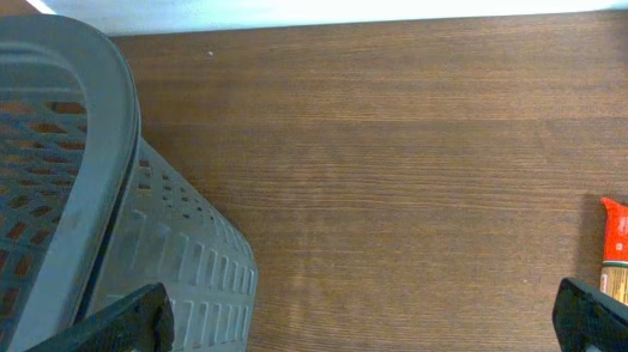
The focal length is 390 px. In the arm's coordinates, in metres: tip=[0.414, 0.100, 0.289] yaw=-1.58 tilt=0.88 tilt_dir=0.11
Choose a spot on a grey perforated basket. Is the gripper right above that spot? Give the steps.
Grey perforated basket: pixel (102, 225)
Going straight down, the gripper lands at: (405, 327)
Gap right in the picture ≈ -0.099 m
Gap up in the picture ≈ 0.028 m
Picture right, in the arm's axes = (cos(yaw), sin(yaw)) = (cos(-1.58), sin(-1.58)) = (-0.009, -1.000)
Picture up, in the arm's axes = (-sin(yaw), cos(yaw)) = (1.000, -0.009)
Move = gap right × picture right + gap up × picture up = -0.099 × (-0.009, -1.000) + 0.028 × (1.000, -0.009) = (0.029, 0.099) m
Target = tip + move = (0.414, 0.100) + (0.029, 0.099) = (0.443, 0.199) m
Length of the move = √(0.029² + 0.099²) = 0.103 m
Lined up (within 0.02 m)? 0.103 ≥ 0.02, so no
